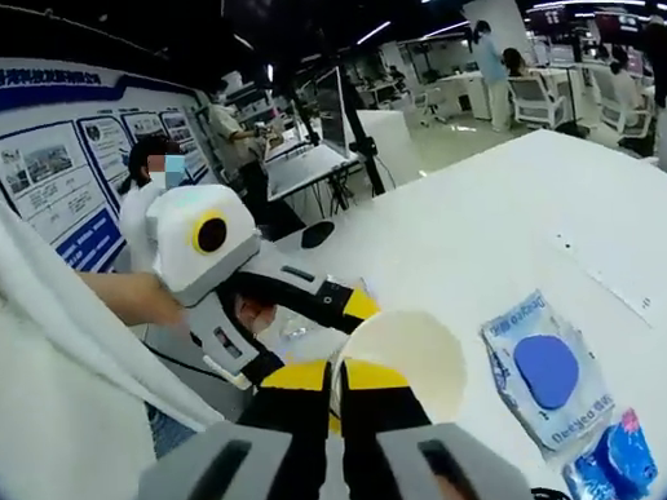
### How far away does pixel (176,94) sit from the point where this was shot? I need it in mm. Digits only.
3559

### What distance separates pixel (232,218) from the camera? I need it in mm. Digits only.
157

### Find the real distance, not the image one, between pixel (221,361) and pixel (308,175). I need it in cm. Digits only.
63.5

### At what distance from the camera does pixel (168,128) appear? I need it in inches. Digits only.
126.4

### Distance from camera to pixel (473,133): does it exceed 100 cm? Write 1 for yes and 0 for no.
1

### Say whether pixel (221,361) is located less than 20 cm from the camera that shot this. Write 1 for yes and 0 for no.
1

